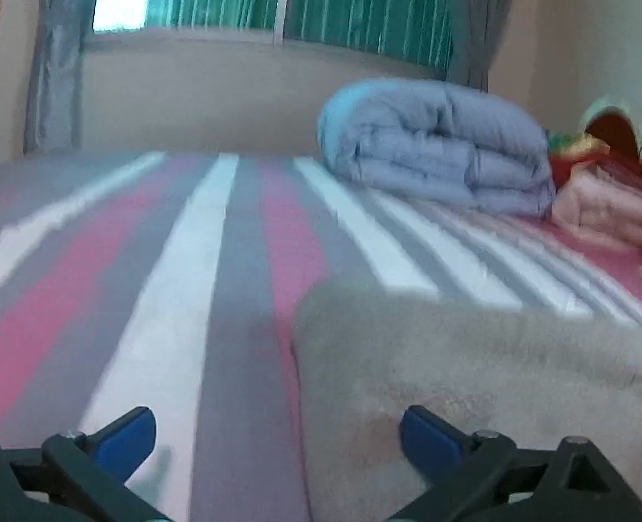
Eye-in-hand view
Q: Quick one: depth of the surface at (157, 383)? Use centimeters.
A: 18.8 cm
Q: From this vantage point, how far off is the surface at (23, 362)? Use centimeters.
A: 17.9 cm
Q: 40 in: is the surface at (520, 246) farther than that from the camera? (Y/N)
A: N
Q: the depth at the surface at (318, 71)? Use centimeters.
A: 150.8 cm
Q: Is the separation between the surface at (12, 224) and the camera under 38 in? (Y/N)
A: Y
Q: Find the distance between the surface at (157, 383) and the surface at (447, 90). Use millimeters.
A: 836 mm
